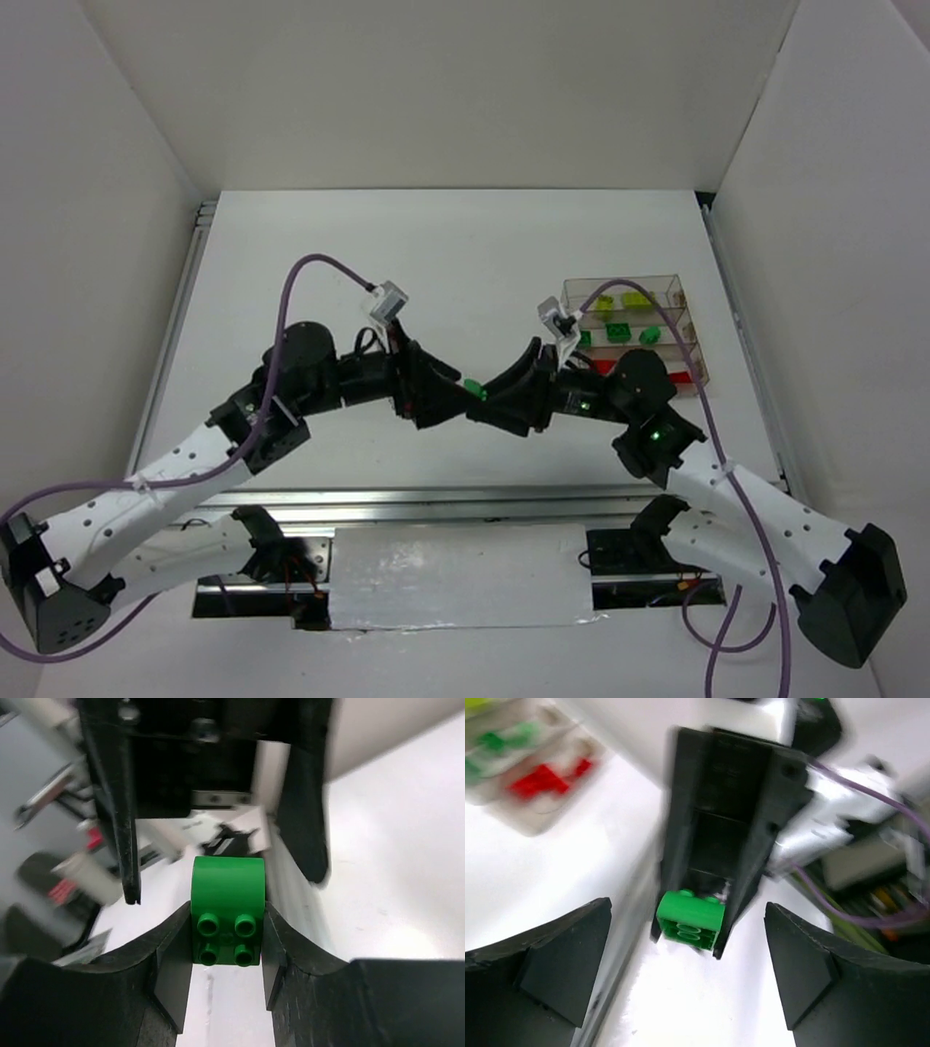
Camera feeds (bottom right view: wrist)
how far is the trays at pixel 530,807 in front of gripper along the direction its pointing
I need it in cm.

28

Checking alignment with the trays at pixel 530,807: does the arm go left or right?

left

